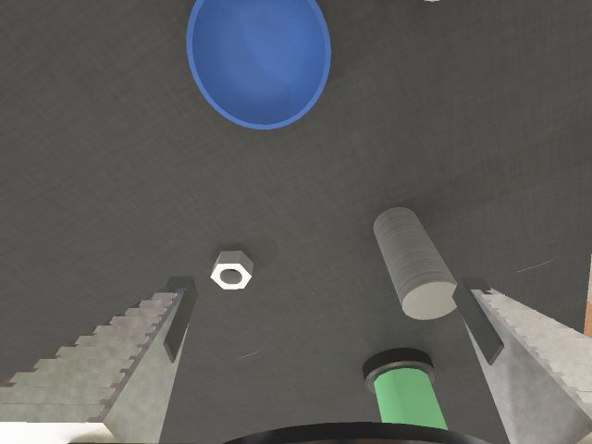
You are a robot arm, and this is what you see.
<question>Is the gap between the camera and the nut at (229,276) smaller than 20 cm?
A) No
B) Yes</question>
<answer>A</answer>
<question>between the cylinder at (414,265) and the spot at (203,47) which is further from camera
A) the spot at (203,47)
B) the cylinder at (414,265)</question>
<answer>B</answer>
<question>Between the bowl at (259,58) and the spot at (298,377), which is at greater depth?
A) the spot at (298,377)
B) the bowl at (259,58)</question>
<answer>A</answer>
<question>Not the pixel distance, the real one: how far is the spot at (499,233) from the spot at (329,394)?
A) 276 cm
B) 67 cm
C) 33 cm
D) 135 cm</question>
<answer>C</answer>
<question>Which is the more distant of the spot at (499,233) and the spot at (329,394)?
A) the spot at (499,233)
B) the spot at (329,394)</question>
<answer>B</answer>
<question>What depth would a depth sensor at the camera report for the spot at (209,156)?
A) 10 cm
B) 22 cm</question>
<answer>B</answer>
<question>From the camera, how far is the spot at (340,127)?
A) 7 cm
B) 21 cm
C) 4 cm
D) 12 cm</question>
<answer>B</answer>
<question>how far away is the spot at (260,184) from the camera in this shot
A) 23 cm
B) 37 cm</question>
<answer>A</answer>
